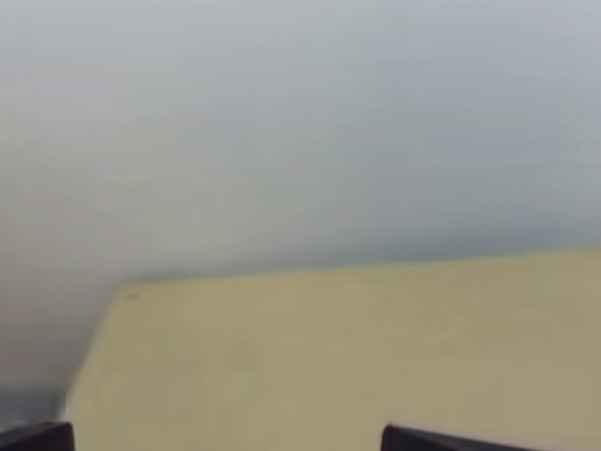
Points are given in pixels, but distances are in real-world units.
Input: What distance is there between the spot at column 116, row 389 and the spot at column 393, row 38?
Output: around 0.432 meters
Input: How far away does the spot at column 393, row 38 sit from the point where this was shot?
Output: around 0.506 meters
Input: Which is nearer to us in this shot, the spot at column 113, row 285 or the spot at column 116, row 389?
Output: the spot at column 116, row 389
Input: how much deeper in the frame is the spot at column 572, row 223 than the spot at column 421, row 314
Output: around 0.086 meters
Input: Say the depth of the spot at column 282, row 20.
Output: around 0.493 meters
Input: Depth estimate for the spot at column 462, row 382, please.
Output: around 0.424 meters
